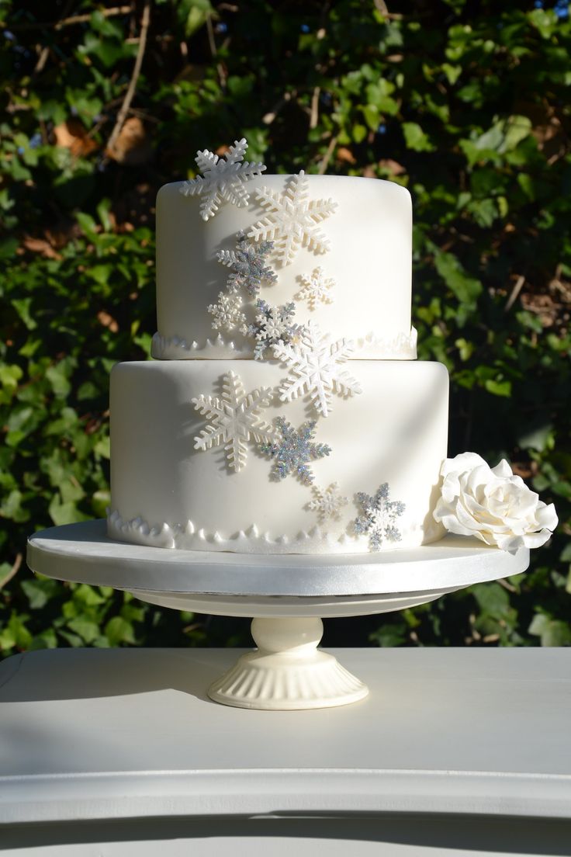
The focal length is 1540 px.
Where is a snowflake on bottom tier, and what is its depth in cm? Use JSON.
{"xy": [233, 419], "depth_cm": 94.1}
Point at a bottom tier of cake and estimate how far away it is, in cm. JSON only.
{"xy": [275, 458], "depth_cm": 94.0}
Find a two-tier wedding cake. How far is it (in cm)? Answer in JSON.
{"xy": [279, 373], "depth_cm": 93.9}
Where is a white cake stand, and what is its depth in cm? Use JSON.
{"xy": [274, 599], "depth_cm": 91.2}
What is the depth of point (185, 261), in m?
0.986
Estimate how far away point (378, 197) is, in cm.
97.8
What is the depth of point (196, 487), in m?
0.955
